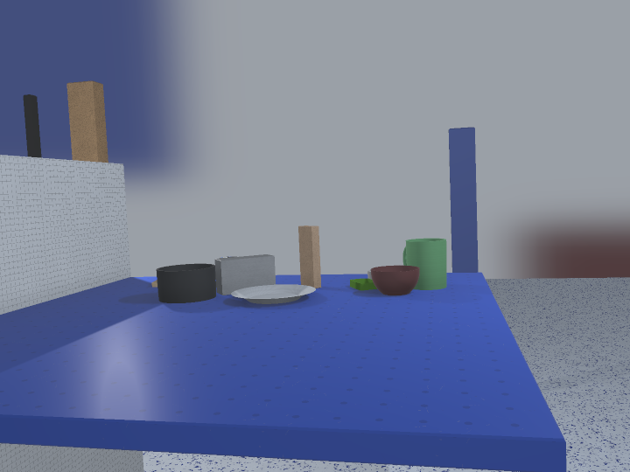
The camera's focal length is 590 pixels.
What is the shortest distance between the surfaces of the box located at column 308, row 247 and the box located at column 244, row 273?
6.0 cm

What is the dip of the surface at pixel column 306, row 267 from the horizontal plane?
90°

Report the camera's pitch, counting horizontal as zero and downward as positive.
4°

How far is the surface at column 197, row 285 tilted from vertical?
1°

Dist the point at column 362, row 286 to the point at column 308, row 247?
14.9 cm

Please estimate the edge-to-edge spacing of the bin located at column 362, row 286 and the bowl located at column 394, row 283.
2.4 cm

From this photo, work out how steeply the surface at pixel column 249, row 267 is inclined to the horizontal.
90°

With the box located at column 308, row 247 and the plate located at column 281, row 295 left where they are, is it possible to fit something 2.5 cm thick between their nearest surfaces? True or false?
true

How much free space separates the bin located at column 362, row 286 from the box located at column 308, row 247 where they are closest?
6.3 cm

